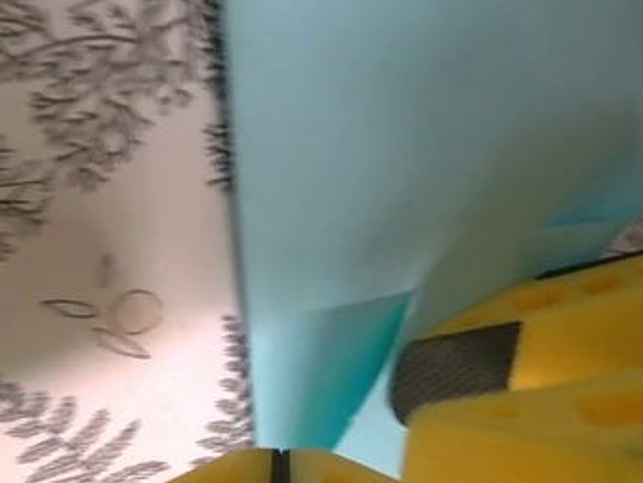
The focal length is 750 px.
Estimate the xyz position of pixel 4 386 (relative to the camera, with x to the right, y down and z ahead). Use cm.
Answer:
(-4.3, 2.0, 9.8)

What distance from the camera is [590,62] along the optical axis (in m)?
0.142

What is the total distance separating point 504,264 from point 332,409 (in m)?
0.045

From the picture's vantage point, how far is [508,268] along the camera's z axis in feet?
0.497

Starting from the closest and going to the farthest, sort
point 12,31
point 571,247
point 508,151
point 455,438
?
point 12,31 → point 455,438 → point 508,151 → point 571,247

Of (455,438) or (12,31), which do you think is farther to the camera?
(455,438)

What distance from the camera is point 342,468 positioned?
8.5 cm

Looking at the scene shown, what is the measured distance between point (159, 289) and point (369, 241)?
0.038m

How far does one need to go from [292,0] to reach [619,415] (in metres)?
0.069

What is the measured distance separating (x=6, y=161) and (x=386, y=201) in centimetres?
6.2

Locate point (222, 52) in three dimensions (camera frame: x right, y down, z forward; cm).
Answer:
(-1.3, -2.5, 9.7)

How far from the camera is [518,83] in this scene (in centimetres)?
13.2

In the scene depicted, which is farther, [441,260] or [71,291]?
[441,260]

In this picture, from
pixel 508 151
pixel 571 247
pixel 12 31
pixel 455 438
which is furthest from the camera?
pixel 571 247

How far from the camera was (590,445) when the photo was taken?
0.288 feet

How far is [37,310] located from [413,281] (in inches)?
2.66

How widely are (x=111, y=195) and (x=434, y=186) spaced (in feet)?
0.190

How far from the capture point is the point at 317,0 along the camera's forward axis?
0.336 feet

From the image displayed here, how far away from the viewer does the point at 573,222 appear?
0.158 metres

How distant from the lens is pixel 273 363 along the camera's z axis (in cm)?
12.5

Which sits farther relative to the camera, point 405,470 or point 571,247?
point 571,247

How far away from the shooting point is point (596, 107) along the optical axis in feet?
0.483

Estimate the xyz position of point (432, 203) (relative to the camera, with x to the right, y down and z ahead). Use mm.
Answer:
(19, -7, 131)
